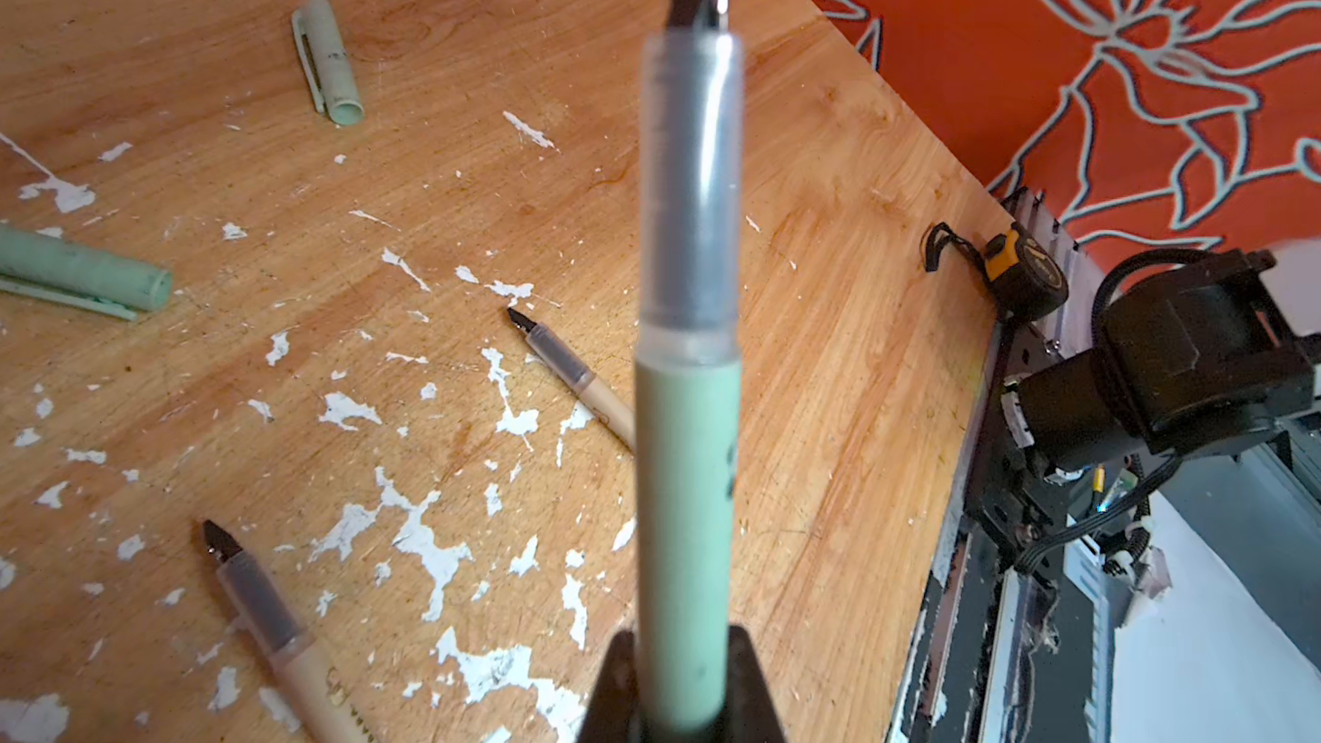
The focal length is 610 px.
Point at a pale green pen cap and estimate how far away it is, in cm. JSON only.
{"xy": [27, 263], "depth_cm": 17.4}
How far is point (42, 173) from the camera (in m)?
0.20
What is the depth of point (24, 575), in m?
0.15
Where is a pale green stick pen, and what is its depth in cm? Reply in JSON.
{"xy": [693, 59], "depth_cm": 5.4}
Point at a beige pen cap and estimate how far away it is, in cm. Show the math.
Pixel: (312, 22)
Opposite edges: (306, 2), (344, 124)
Size in the image = sqrt((344 - 306)**2 + (124 - 2)**2) = 128 px
Physical size ~ 5.6 cm
Depth = focal length * physical size / size in the image = 610 * 5.6 / 128 = 26.7 cm
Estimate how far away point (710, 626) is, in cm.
6.4
